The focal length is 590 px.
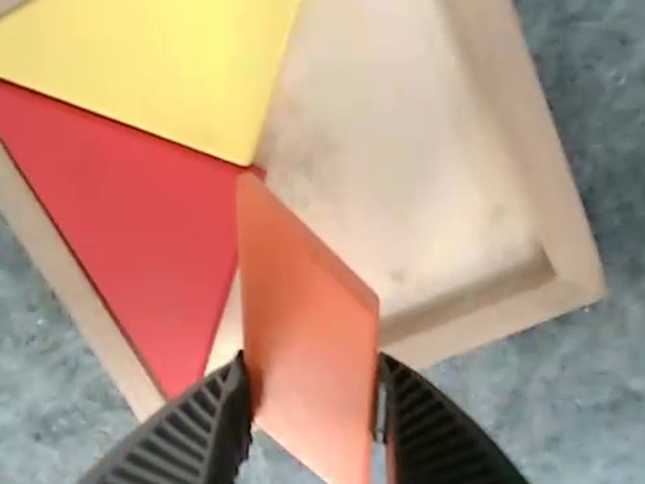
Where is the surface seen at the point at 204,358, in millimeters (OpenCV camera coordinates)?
(-32, 31, 160)

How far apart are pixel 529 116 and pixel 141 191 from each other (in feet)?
0.297

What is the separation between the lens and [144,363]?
0.534ft

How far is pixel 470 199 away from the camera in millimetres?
145

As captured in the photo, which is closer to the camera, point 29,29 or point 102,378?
point 29,29

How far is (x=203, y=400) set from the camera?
102 mm

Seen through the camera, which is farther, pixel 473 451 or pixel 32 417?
pixel 32 417

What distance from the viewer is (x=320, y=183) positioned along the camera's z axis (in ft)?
0.476

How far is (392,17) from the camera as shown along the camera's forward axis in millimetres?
129

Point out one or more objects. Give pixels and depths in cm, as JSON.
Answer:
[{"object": "red triangle", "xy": [120, 226], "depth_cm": 14.4}, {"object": "tray", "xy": [533, 147], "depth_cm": 13.8}, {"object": "yellow triangle", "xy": [159, 41], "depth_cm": 12.6}]

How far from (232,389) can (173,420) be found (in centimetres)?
1.2

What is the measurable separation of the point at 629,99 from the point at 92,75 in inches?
4.66

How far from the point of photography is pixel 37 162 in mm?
140

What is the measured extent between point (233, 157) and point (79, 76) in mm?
36

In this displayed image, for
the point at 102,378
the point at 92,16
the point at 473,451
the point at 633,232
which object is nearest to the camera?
the point at 473,451

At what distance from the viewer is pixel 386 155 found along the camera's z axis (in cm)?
14.1

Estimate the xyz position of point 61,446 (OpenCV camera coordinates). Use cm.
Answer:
(-8.3, 6.5, 18.9)

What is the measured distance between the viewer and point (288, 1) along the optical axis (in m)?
0.122
